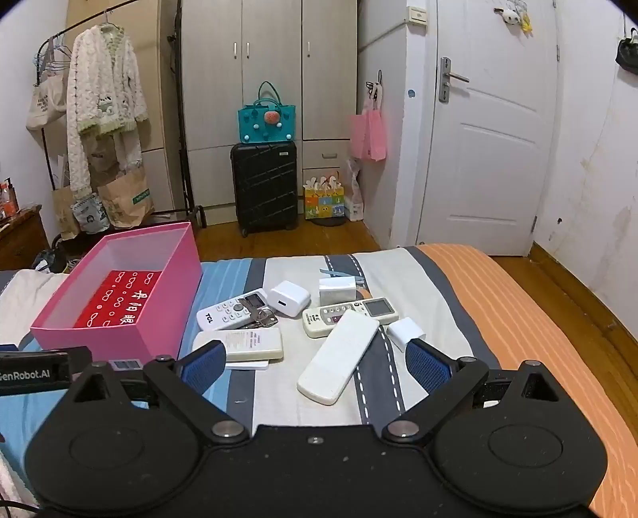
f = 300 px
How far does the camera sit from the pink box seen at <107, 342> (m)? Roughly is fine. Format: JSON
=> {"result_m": 0.28}
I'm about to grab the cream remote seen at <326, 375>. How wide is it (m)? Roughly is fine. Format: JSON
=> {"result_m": 0.05}
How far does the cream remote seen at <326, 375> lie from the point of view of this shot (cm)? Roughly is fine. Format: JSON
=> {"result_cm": 33}
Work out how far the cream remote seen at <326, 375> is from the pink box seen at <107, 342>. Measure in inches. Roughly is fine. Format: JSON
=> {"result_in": 10}
